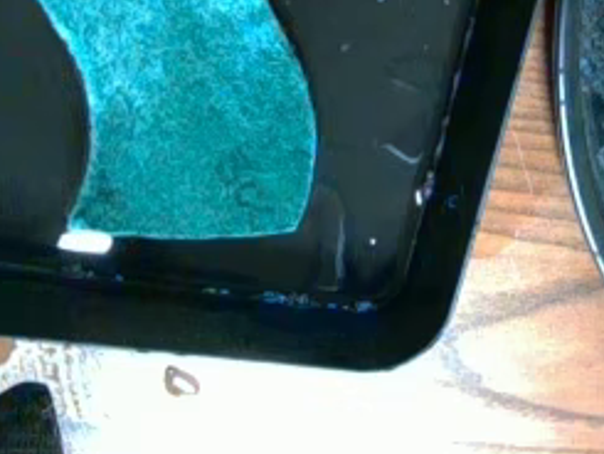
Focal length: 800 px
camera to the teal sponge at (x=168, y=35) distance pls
24.2 centimetres
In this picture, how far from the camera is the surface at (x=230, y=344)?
26.0 centimetres
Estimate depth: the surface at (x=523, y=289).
30.6 centimetres
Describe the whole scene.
A glossy black tray with rounded corners sits on a light wooden surface, and a teal, sponge-like piece with curved sides lies in it. Part of another dark object with a curved, shiny rim shows at the right edge, and a dark shape pokes in at the bottom left. Bright light washes out part of the wood along the bottom.
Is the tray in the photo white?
No, the tray is black.
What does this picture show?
It shows a curved teal piece that looks like a sponge or cloth lying in a shiny black tray on a wooden surface.
